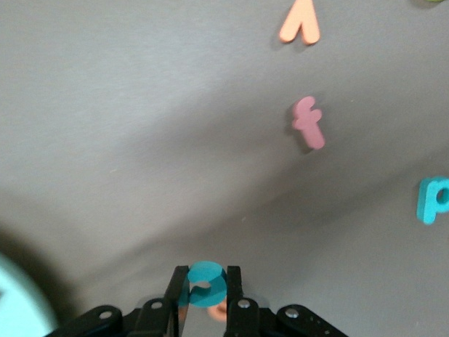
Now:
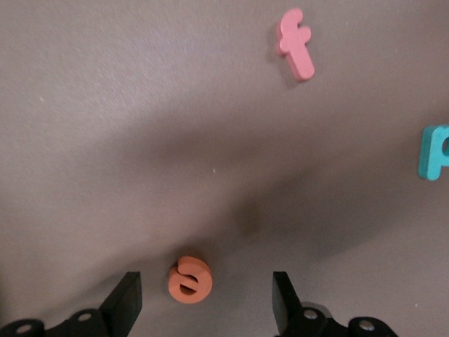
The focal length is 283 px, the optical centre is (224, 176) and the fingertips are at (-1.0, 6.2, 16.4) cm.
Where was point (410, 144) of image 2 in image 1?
[408, 193]
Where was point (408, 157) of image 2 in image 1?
[407, 204]
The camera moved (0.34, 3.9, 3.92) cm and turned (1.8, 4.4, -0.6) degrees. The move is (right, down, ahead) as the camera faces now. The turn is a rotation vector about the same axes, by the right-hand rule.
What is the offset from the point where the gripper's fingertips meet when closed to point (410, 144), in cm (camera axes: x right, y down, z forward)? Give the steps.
Same point in image 1: (408, 193)
Lens distortion: small
Corrected for the turn = (408, 193) rotated by (-1.8, -4.4, 0.6) degrees = (379, 203)
Parallax in y = 203 - 144 = 59 px
Pixels from centre = 203 - 176 = 27 px
Depth = (focal length * move down - pixels from centre * move ahead) / parallax = (283 * 3.9 - 27 * 3.92) / 59 = (1103.7 - 105.84) / 59 = 997.86 / 59 = 16.9 cm
Right of the camera ≈ 11.3 cm
Down from the camera ≈ -1.9 cm
Offset = (right, down, depth) - fingertips = (11.3, -1.9, 16.9) - (-1.0, 6.2, 16.4) = (12.3, -8.1, 0.5) cm
Would closing now pinch that exact spot? no
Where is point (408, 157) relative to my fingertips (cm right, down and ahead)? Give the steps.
Same point in image 1: (407, 204)
Lens distortion: small
Corrected for the turn = (407, 204) rotated by (-1.8, -4.4, 0.6) degrees = (378, 213)
Parallax in y = 213 - 157 = 56 px
Pixels from centre = 213 - 176 = 37 px
Depth = (focal length * move down - pixels from centre * move ahead) / parallax = (283 * 3.9 - 37 * 3.92) / 56 = (1103.7 - 145.04) / 56 = 958.66 / 56 = 17.1 cm
Right of the camera ≈ 11.3 cm
Down from the camera ≈ -1.1 cm
Offset = (right, down, depth) - fingertips = (11.3, -1.1, 17.1) - (-1.0, 6.2, 16.4) = (12.3, -7.3, 0.7) cm
Would closing now pinch that exact spot? no
